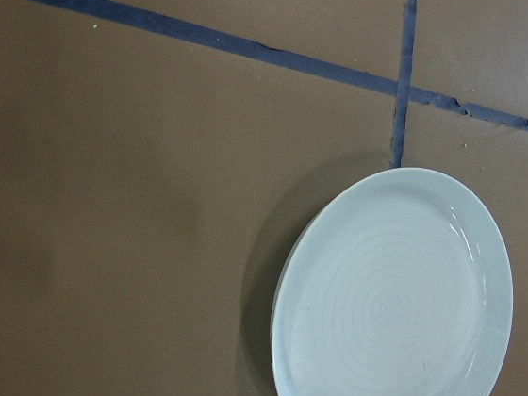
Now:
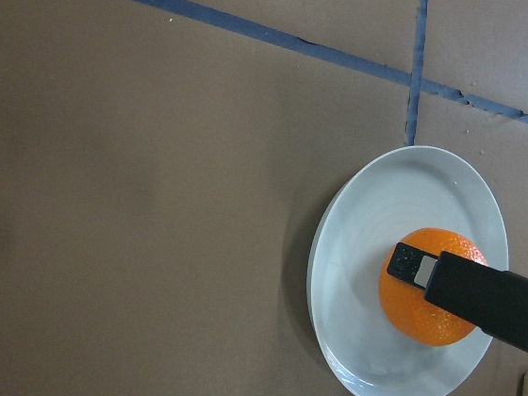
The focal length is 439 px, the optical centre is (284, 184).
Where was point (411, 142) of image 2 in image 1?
[398, 162]
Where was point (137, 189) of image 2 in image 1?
[55, 231]
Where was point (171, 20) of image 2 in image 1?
[95, 26]
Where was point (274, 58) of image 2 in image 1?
[229, 69]
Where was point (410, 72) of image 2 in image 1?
[396, 79]
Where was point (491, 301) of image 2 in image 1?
moved
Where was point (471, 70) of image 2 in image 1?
[470, 74]
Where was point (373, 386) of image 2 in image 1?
out of view
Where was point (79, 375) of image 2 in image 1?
out of view
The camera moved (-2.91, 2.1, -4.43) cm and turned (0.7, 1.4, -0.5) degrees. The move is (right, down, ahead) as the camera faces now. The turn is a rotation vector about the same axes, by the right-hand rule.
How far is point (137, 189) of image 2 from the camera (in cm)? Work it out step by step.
Match in image 1: (55, 231)
Lens distortion: small
With the camera's turn undone = (55, 231) rotated by (-0.7, -1.4, 0.5) degrees = (40, 235)
Disparity in x = 40 − 137 = -97 px
Pixels from centre = 40 − 284 = -244 px
Depth = (focal length × move right − pixels from centre × move ahead) / disparity = (439 × (-2.91) − (-244) × (-4.43)) / (-97) = (-1277.49 − 1080.92) / (-97) = -2358.41 / (-97) = 24.3 cm
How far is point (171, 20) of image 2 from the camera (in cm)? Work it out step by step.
Match in image 1: (95, 26)
Lens distortion: small
With the camera's turn undone = (95, 26) rotated by (-0.7, -1.4, 0.5) degrees = (84, 29)
Disparity in x = 84 − 171 = -87 px
Pixels from centre = 84 − 284 = -200 px
Depth = (focal length × move right − pixels from centre × move ahead) / disparity = (439 × (-2.91) − (-200) × (-4.43)) / (-87) = (-1277.49 − 886) / (-87) = -2163.49 / (-87) = 24.9 cm
